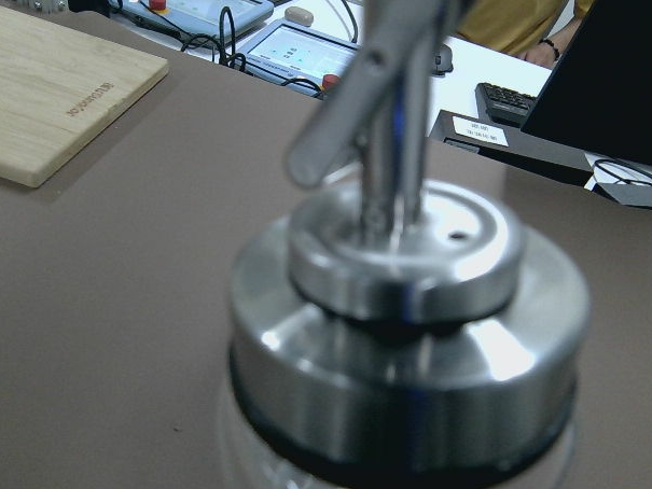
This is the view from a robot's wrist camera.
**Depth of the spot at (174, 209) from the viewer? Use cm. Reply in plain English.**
The spot at (174, 209) has a depth from the camera of 42.8 centimetres.

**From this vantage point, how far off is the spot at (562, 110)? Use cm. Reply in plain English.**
The range from the camera to the spot at (562, 110) is 58.7 centimetres.

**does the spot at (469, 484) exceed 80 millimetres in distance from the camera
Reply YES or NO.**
YES

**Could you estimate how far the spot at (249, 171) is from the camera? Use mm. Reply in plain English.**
From the lens, the spot at (249, 171) is about 488 millimetres away.

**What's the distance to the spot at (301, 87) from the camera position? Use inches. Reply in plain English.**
From the lens, the spot at (301, 87) is about 27.9 inches away.

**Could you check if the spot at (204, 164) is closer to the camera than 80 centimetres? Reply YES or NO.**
YES

